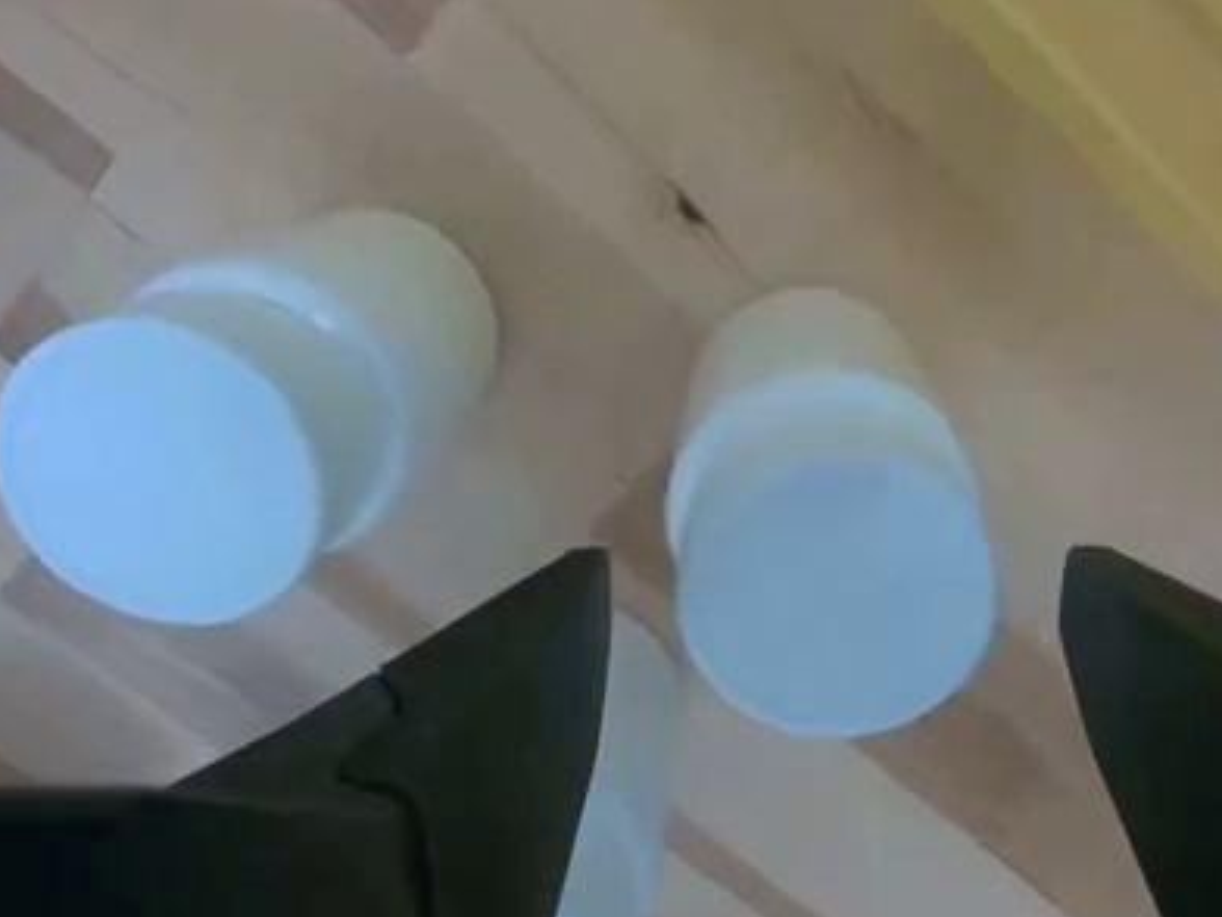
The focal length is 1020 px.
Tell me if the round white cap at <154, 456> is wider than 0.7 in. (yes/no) Yes
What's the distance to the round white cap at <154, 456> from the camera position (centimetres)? 10.5
